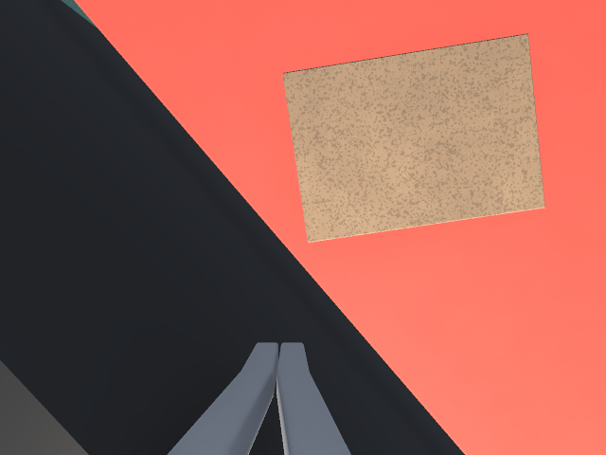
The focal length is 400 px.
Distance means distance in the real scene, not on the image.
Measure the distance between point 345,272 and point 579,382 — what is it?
0.772 feet

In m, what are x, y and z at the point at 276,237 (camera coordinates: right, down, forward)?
(-0.033, 0.012, 0.487)

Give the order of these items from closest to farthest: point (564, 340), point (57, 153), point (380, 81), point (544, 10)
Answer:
point (57, 153)
point (380, 81)
point (544, 10)
point (564, 340)

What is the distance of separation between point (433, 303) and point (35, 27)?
14.46 inches

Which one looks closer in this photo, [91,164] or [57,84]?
[91,164]

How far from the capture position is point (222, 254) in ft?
0.824

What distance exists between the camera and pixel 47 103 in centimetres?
18.9

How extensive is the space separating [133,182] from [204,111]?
15.5 cm

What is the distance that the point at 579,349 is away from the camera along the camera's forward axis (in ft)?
1.170

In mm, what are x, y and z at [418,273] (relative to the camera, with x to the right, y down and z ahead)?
(103, 41, 353)

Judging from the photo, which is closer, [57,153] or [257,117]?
[57,153]

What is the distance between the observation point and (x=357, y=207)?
12.60 inches

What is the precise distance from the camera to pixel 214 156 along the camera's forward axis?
0.347 meters

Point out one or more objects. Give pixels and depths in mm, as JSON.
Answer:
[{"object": "box", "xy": [416, 138], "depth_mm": 314}]

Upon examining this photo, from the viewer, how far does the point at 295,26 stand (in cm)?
33.6

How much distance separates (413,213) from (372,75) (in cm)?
11.4

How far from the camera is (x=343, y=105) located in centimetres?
31.3

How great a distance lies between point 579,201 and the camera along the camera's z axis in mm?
345
